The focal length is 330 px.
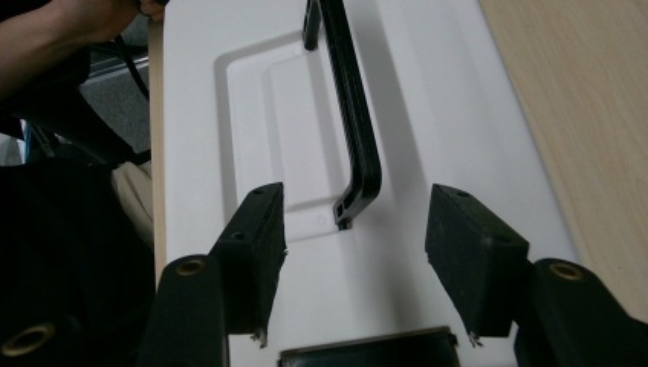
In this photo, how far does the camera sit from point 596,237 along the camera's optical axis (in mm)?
251

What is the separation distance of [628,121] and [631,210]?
73mm

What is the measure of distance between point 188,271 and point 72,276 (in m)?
0.37

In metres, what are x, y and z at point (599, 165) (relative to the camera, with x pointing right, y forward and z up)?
(0.220, 0.263, 0.014)

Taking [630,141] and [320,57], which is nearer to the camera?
[320,57]

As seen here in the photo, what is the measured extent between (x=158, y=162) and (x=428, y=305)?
31.9 cm

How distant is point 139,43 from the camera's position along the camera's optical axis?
1263mm

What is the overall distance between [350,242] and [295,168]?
44mm

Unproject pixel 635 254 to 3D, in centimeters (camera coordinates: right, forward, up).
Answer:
(23.0, 24.3, -5.3)

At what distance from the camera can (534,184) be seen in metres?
0.13

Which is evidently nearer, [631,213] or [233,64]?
[233,64]

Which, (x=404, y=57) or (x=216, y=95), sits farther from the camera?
(x=216, y=95)

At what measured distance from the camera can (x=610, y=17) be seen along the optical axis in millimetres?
291

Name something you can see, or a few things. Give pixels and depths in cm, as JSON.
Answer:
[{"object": "lid", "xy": [450, 98], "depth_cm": 14.9}]

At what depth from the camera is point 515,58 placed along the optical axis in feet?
0.98

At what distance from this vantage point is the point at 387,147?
0.15 metres

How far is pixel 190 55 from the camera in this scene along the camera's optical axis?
0.19 metres

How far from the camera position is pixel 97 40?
0.38 meters
